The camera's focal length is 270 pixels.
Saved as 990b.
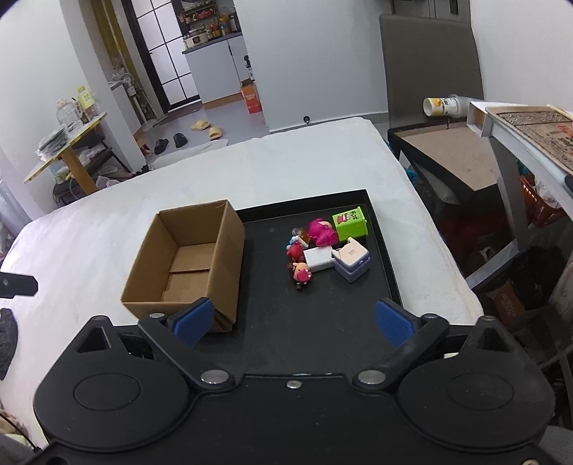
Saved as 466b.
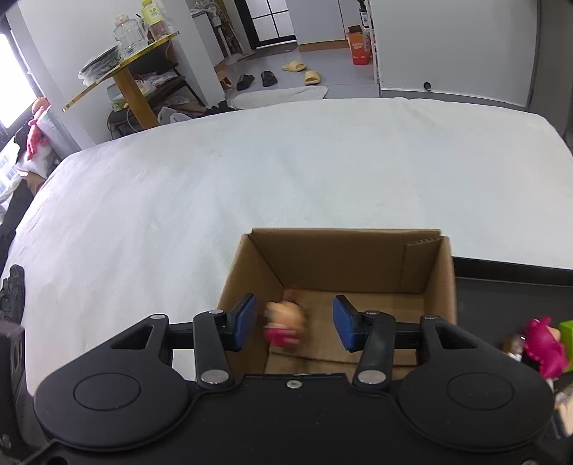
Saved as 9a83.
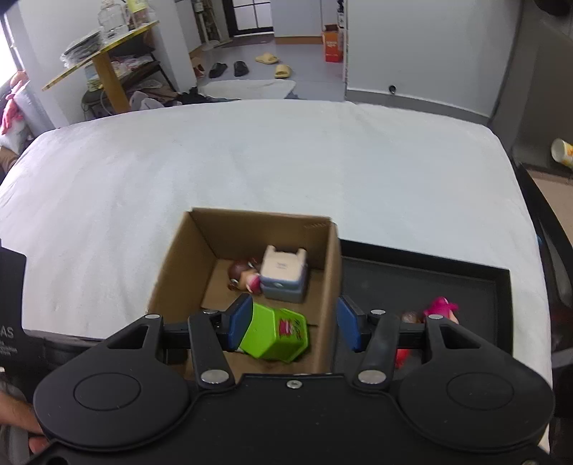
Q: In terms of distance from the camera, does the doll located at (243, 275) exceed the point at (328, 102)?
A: No.
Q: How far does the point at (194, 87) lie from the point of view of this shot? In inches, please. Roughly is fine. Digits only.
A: 61
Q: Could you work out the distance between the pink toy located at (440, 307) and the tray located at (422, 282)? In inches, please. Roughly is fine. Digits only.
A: 2
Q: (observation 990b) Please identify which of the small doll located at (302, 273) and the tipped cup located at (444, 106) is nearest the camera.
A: small doll
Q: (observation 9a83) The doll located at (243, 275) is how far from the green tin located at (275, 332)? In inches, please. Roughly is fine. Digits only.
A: 4
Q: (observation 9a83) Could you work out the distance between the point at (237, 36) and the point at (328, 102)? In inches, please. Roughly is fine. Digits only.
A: 114
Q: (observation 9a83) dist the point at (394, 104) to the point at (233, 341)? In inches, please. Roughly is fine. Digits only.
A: 62
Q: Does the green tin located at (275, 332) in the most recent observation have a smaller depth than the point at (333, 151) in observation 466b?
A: Yes.
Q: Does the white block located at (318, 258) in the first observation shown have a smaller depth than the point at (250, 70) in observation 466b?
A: Yes.
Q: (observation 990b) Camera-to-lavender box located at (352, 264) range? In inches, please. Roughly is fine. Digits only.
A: 14
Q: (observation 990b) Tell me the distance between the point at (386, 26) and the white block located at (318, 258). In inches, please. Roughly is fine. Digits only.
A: 29
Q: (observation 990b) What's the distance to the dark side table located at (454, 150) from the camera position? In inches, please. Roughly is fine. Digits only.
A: 23
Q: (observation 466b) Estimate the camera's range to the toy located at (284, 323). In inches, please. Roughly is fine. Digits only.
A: 8
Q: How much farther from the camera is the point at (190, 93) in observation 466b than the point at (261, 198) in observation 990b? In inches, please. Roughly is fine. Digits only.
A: 33
